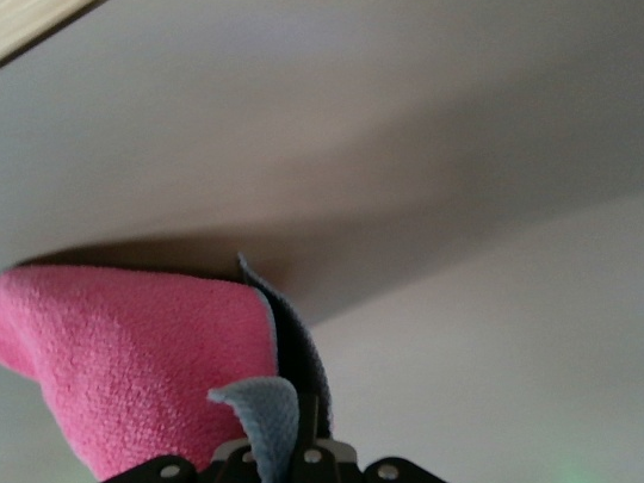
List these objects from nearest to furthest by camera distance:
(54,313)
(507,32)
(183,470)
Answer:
(183,470), (507,32), (54,313)

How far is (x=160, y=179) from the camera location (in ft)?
0.707

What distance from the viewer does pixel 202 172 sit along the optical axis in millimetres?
212

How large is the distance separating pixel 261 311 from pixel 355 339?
9.1 cm

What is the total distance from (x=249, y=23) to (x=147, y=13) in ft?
0.124

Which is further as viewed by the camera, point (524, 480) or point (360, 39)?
point (524, 480)

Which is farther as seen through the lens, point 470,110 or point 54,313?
point 54,313

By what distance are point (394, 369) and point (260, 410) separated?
0.195 meters

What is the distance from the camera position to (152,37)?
0.176 m

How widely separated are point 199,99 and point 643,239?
22.0cm

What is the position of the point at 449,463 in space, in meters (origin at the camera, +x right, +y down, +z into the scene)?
(0.106, 0.185, 0.376)

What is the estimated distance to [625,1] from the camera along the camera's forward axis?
0.531ft

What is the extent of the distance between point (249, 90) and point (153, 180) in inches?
2.60

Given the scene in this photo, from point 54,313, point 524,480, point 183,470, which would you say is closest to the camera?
point 183,470

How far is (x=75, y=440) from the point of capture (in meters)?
0.185

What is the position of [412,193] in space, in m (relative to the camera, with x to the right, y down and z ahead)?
(0.042, -0.022, 0.214)

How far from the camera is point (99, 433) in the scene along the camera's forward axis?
0.572 feet

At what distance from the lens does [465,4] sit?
6.48 inches

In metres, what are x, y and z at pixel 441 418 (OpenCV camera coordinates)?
(0.088, 0.130, 0.333)

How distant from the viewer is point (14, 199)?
22.6cm

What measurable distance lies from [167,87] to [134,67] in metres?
0.014

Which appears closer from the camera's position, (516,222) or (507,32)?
(507,32)

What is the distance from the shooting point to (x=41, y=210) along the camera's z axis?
0.752 ft
